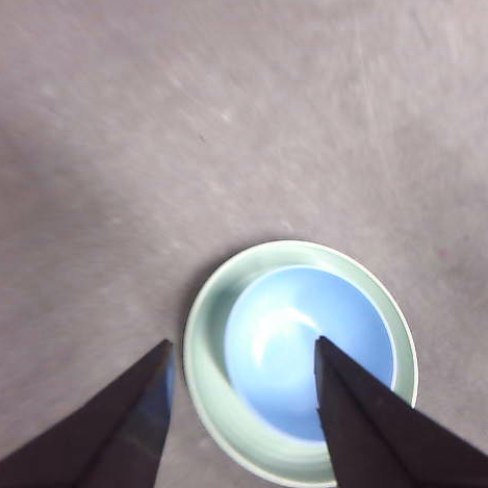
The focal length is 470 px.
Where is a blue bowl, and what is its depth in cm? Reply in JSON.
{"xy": [294, 305], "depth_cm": 42.9}
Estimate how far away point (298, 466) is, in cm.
36.9
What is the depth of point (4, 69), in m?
0.471
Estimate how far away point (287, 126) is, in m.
0.518
